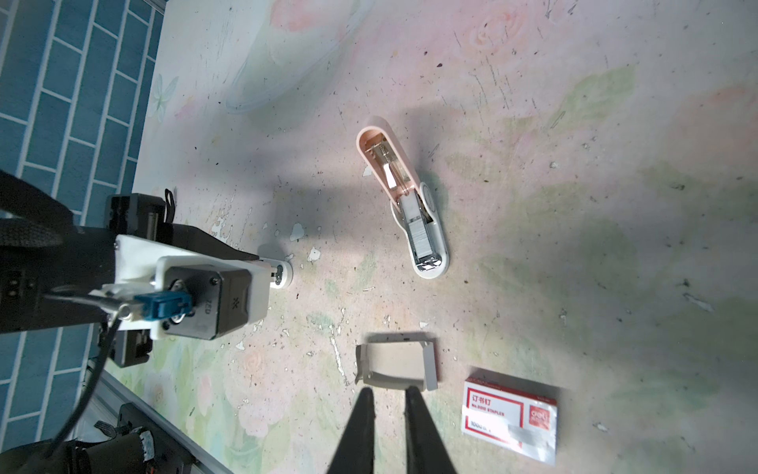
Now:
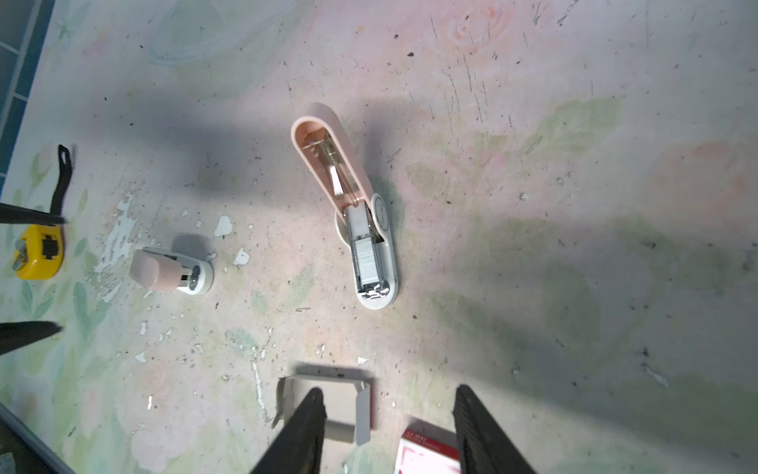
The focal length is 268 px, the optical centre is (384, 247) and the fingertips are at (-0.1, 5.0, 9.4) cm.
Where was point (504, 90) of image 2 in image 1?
[526, 79]
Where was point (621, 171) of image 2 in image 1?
[643, 127]
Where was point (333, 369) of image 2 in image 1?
[399, 335]
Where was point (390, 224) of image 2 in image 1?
[437, 207]
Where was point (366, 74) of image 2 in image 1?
[403, 88]
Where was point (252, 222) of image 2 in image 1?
[319, 224]
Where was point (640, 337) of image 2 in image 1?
[679, 271]
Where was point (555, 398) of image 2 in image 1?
[603, 335]
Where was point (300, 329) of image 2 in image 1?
[368, 305]
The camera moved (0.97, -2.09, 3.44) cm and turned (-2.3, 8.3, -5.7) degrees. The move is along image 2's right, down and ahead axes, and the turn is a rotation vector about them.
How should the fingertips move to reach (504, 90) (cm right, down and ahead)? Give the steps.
In image 1: (526, 79)
Lens distortion: small
Without the rotation = (526, 79) rotated by (2.3, -8.3, 5.7) degrees = (498, 88)
Disparity in x = 498 - 504 = -6 px, too small to triangulate
Depth by eye ≈ 16.4 cm
Right of the camera ≈ 7.3 cm
Down from the camera ≈ -9.0 cm
Offset = (right, down, depth) - fingertips = (7.3, -9.0, 16.4) - (-0.1, 5.0, 9.4) = (7.4, -14.0, 7.0) cm
Between the fingers? no
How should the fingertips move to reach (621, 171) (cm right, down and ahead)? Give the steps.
In image 1: (643, 127)
Lens distortion: small
Without the rotation = (643, 127) rotated by (2.3, -8.3, 5.7) degrees = (589, 151)
Disparity in x = 589 - 621 = -32 px
Pixels from centre = 589 - 384 = 205 px
Depth = (focal length · move right - pixels from centre · move ahead) / disparity = (268 · 0.97 - 205 · 3.44) / (-32) = (259.96 - 705.2) / (-32) = -445.24 / (-32) = 13.9 cm
Right of the camera ≈ 12.3 cm
Down from the camera ≈ -3.7 cm
Offset = (right, down, depth) - fingertips = (12.3, -3.7, 13.9) - (-0.1, 5.0, 9.4) = (12.4, -8.7, 4.5) cm
Between the fingers? no
